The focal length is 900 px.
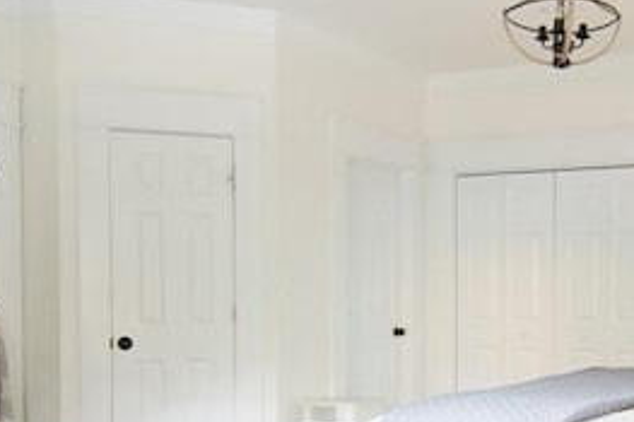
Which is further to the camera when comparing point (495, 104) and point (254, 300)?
point (495, 104)

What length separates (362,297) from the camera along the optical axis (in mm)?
5651

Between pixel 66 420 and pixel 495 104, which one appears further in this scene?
pixel 495 104

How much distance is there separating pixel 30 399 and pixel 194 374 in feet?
2.54

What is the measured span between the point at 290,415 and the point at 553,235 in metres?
2.07

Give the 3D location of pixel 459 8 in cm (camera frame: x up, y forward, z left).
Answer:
(104, 465, -74)

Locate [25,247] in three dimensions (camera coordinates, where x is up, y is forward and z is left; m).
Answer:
(-0.19, 4.69, 1.40)

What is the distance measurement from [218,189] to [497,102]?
209 cm

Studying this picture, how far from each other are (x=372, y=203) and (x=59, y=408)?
2256 mm

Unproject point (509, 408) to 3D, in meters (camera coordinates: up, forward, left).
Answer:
(-0.51, 2.26, -0.50)

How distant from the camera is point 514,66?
18.8 ft

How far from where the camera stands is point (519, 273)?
5.72 m

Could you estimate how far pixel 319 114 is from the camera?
5130 millimetres

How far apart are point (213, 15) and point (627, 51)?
94.6 inches

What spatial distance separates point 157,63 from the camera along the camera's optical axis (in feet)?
15.5

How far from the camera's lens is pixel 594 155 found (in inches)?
213

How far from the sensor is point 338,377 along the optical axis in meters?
5.15

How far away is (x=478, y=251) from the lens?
5886 millimetres

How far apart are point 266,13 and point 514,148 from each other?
6.17 ft

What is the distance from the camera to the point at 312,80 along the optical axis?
5073 millimetres
